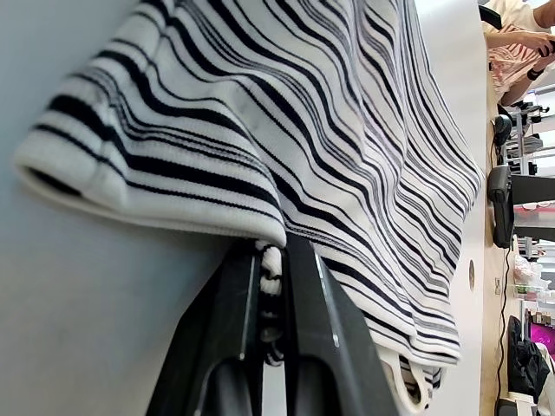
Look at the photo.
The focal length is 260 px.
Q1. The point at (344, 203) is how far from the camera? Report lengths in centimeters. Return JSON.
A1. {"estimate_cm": 11.3}

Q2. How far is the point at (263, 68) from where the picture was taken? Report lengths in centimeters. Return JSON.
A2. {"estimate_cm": 8.9}

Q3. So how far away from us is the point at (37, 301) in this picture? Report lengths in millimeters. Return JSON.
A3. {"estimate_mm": 67}

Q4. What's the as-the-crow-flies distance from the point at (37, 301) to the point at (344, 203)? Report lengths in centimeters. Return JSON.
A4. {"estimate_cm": 10.6}

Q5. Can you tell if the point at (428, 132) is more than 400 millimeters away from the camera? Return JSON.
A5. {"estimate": false}

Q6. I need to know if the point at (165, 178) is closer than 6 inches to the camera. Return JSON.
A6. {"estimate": true}

